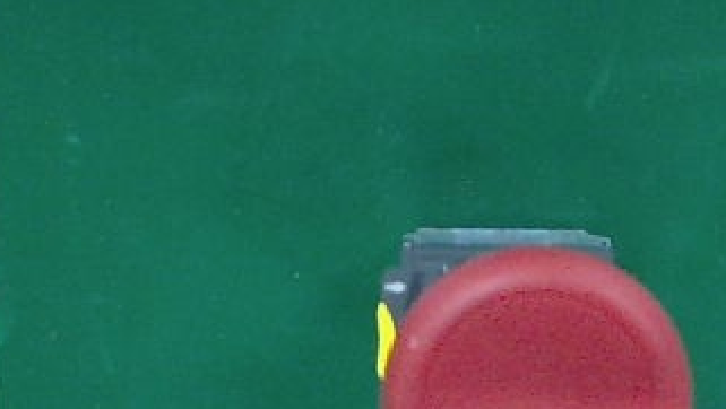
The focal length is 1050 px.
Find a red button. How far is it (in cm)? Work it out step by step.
Position in the image: (539, 380)
Edges: (383, 399), (690, 399)
Span in the image = 690 − 383 = 307 px
True span ≈ 4.2 cm
Depth = focal length × true span ÷ span in the image = 1050 × 4.2 ÷ 307 = 14.4 cm
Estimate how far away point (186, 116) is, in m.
0.194
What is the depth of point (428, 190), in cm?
19.6
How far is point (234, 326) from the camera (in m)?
0.199
